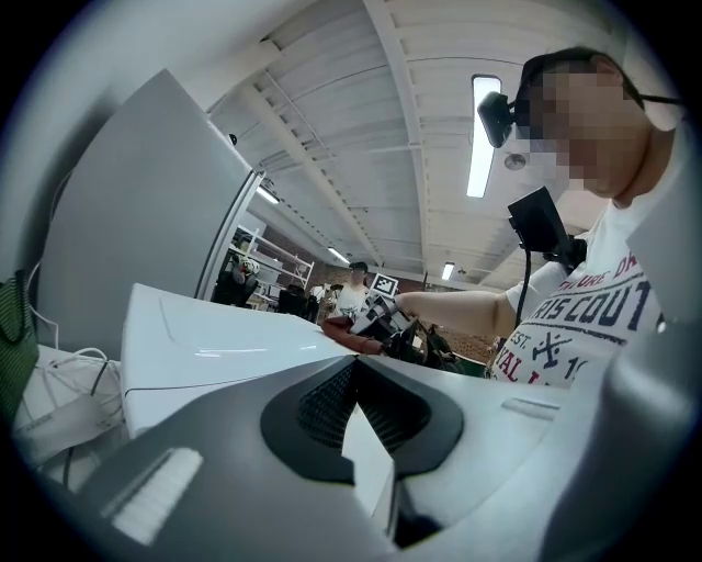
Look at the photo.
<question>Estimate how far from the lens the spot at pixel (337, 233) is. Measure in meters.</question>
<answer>~4.48 m.</answer>
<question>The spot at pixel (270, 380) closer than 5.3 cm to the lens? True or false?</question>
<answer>False.</answer>
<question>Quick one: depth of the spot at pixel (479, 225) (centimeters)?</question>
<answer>~233 cm.</answer>
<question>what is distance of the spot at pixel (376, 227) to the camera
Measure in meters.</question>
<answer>~3.65 m.</answer>
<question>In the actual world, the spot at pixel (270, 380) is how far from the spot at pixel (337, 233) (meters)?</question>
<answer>~4.61 m.</answer>
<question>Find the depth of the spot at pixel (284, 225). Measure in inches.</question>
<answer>~166 in.</answer>
